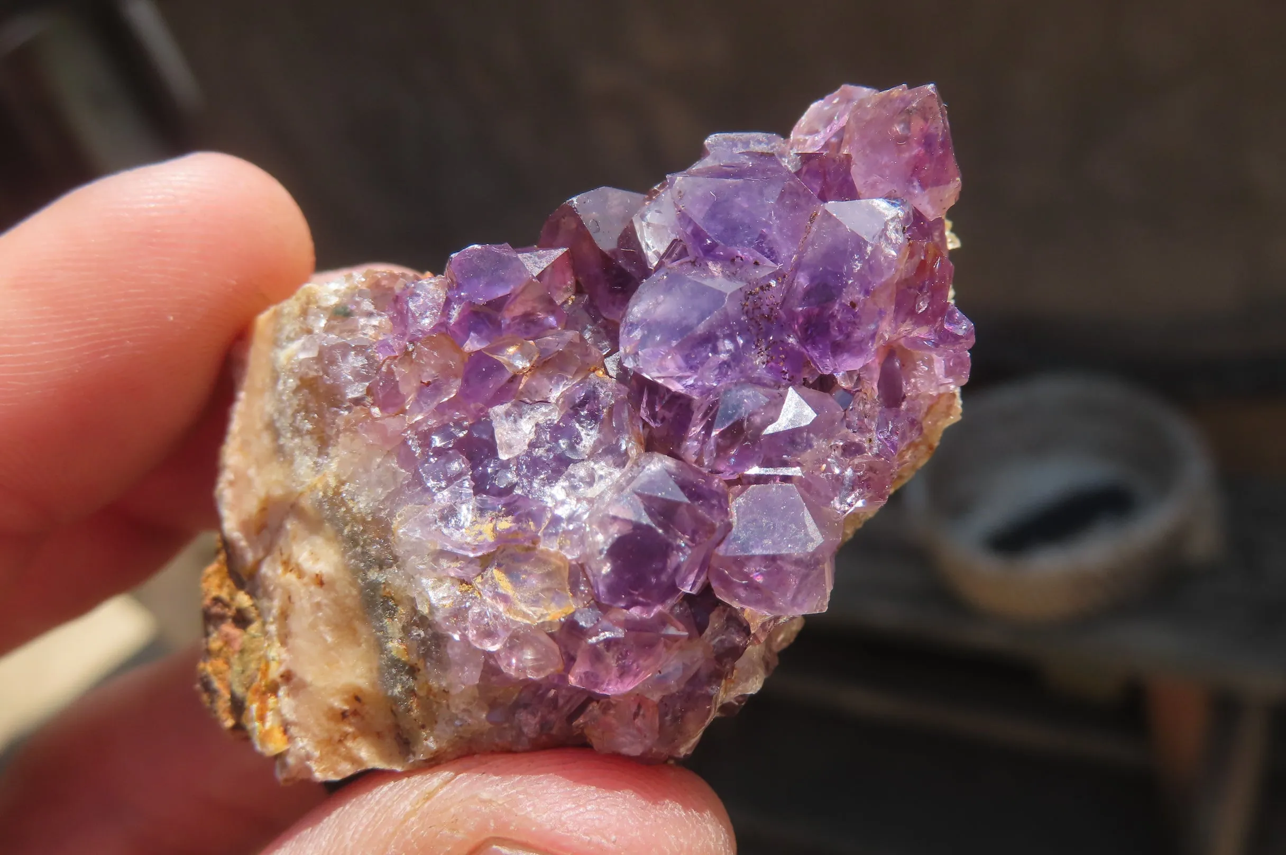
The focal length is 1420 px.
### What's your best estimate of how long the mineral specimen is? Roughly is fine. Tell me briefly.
Roughly 53 mm at its longest.

